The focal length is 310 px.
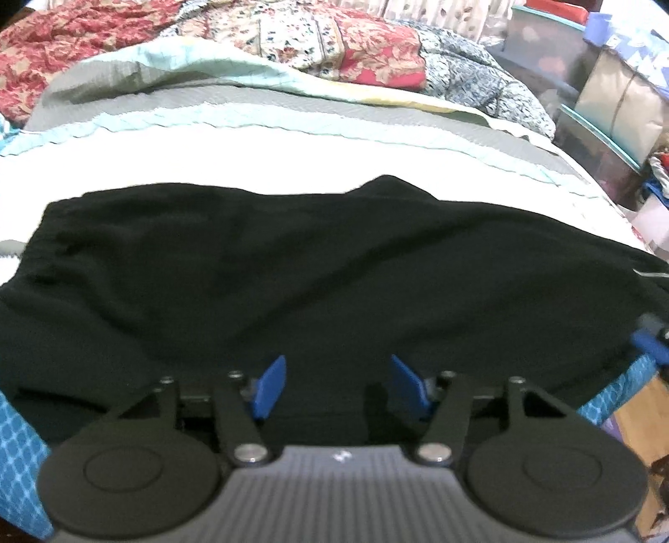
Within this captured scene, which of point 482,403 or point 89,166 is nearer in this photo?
point 482,403

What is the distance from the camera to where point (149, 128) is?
361 millimetres

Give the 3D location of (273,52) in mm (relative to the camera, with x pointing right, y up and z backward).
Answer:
(-144, 496, -504)

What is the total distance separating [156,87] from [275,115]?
323 mm

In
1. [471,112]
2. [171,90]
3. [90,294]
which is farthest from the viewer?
[471,112]

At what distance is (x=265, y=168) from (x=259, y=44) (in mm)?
417

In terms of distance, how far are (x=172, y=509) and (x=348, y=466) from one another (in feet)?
0.117

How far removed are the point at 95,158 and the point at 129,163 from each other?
6.9 centimetres

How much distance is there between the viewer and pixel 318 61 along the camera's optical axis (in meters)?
0.536

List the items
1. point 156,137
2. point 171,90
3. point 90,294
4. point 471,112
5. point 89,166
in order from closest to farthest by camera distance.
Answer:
point 90,294 → point 89,166 → point 156,137 → point 171,90 → point 471,112

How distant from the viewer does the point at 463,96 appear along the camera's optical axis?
27.45 inches

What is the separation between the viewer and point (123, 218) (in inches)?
7.29

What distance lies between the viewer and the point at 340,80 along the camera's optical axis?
0.583 m

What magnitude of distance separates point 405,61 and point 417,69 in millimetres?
37

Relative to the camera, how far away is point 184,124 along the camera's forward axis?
0.380 m

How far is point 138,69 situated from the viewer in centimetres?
42.8

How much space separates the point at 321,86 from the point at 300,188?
14.14 inches

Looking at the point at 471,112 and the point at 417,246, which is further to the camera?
the point at 471,112

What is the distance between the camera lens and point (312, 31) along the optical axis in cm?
51.2

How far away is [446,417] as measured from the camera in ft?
0.242

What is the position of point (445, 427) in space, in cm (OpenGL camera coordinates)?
(2.5, -3.4, -6.9)

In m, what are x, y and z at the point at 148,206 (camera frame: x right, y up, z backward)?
(-0.147, 0.062, -0.198)
